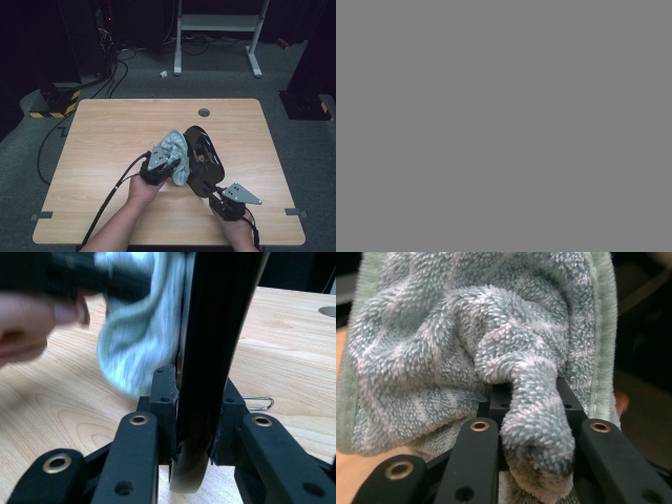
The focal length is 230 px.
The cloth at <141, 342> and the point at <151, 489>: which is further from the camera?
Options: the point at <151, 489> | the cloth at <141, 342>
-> the cloth at <141, 342>
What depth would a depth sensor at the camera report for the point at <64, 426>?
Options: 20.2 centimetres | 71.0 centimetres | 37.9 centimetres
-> 20.2 centimetres
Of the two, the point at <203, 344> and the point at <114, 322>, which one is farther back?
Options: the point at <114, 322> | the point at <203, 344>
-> the point at <114, 322>
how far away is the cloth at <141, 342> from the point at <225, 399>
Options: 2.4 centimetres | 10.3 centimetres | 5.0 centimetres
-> 10.3 centimetres
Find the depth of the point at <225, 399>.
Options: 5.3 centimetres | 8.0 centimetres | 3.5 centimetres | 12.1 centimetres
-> 8.0 centimetres
